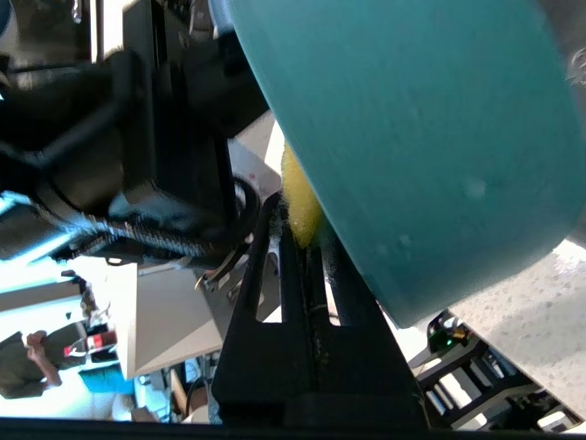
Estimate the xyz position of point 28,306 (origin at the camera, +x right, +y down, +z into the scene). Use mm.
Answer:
(-3132, 1024, 4353)

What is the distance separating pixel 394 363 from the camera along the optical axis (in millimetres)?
74

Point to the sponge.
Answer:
[299,208]

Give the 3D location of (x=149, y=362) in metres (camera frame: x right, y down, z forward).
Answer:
(-0.664, 0.658, 1.757)

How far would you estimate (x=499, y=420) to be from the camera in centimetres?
102.8

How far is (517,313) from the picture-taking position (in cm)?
28.7

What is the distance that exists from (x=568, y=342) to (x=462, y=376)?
2.688ft

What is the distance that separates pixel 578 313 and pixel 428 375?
2.559 ft

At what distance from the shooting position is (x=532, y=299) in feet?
0.911

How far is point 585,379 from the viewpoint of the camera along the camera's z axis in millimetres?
259

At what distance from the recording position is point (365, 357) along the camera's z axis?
0.075 m

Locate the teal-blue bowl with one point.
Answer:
(416,153)

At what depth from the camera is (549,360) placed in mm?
275

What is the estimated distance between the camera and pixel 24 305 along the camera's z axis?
14.283 ft
